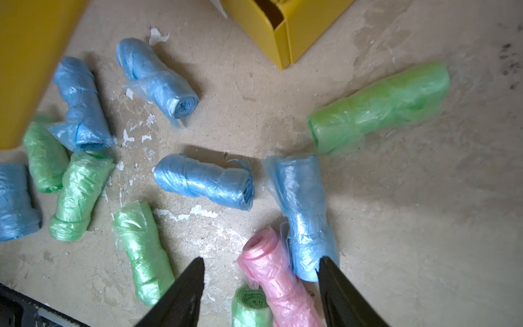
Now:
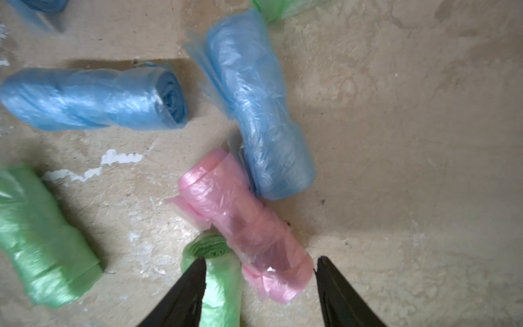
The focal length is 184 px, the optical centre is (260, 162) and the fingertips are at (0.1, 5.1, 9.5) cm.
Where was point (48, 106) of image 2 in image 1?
[178, 185]
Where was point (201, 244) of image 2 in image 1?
[246, 290]
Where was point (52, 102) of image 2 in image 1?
[181, 184]
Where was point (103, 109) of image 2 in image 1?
[207, 194]
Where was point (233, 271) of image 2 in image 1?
[266, 320]
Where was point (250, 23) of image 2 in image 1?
[308, 166]
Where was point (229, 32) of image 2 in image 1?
[294, 169]
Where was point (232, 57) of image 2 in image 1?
[293, 184]
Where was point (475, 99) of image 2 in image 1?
[489, 241]
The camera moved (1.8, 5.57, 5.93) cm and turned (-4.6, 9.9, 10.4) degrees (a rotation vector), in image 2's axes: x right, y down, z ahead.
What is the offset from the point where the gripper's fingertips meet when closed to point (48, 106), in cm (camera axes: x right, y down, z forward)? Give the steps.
Match in image 1: (178, 185)
Lens distortion: small
With the camera's turn undone = (178, 185) rotated by (4.6, -9.9, -10.4) degrees = (142, 190)
Shift in x = 142 - 48 = 94 px
Pixels from centre = 142 - 260 = -118 px
Depth = (focal length * move right - pixels from centre * move ahead) / shift = (184 * 1.8 - (-118) * 5.93) / 94 = (331.2 - (-699.74)) / 94 = 1030.94 / 94 = 11.0 cm
Right of the camera: about -12.7 cm
Down from the camera: about -3.2 cm
Offset = (right, down, depth) - fingertips = (-12.7, -3.2, 11.0) - (0.1, 5.1, 9.5) = (-12.8, -8.3, 1.5) cm
Is that point where the fingertips would close? no
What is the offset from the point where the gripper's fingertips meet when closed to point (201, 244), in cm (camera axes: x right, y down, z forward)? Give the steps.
Match in image 1: (246, 290)
Lens distortion: small
With the camera's turn undone = (246, 290) rotated by (4.6, -9.9, -10.4) degrees = (237, 274)
Shift in x = 237 - 201 = 36 px
Pixels from centre = 237 - 260 = -23 px
Depth = (focal length * move right - pixels from centre * move ahead) / shift = (184 * 1.8 - (-23) * 5.93) / 36 = (331.2 - (-136.39)) / 36 = 467.59 / 36 = 13.0 cm
Right of the camera: about -4.2 cm
Down from the camera: about 5.4 cm
Offset = (right, down, depth) - fingertips = (-4.2, 5.4, 13.0) - (0.1, 5.1, 9.5) = (-4.3, 0.3, 3.5) cm
Is that point where the fingertips would close? no
